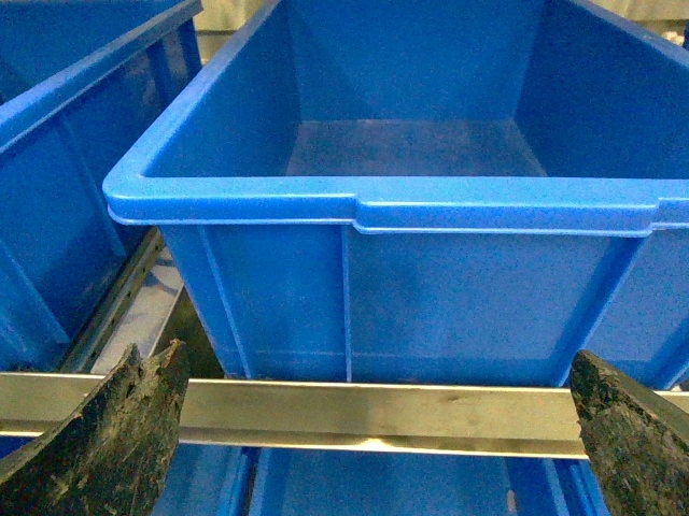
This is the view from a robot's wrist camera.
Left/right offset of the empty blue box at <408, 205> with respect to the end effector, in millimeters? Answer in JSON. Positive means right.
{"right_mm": 16}

